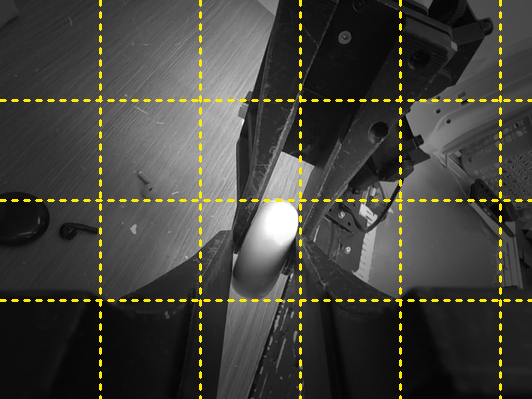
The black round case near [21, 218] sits 0.24 meters from the gripper's fingertips.
